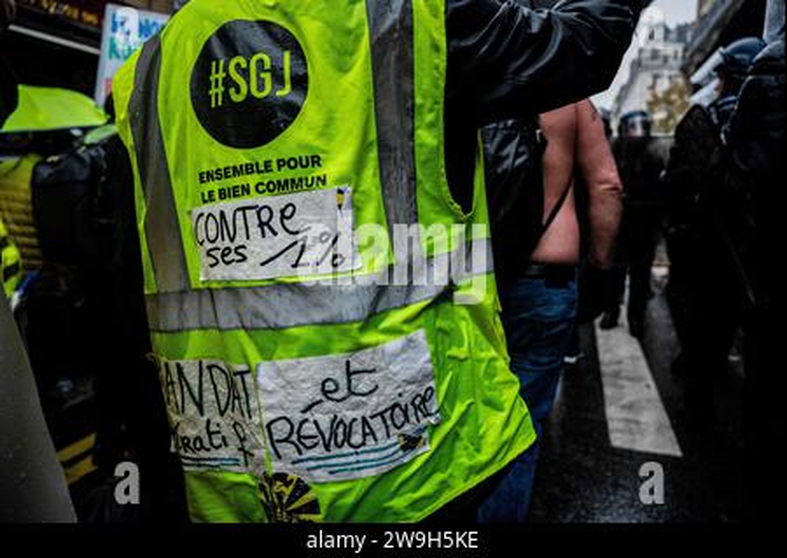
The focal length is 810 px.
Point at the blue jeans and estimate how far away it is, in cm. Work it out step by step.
Location: (537, 378)
Edges: (509, 522), (546, 280)
Size in the image = √((546 − 509)² + (522 − 280)²) = 245 px
True size ≈ 81.8 cm
Distance = focal length × true size ÷ size in the image = 810 × 81.8 ÷ 245 = 270.4 cm
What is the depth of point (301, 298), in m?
1.746
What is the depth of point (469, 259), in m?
1.845
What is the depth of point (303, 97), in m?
1.744
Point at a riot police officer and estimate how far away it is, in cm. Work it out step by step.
Location: (707, 233)
Edges: (700, 422), (724, 48)
Size in the image = √((724 − 700)² + (422 − 48)²) = 375 px
True size ≈ 166.3 cm
Distance = focal length × true size ÷ size in the image = 810 × 166.3 ÷ 375 = 359.2 cm
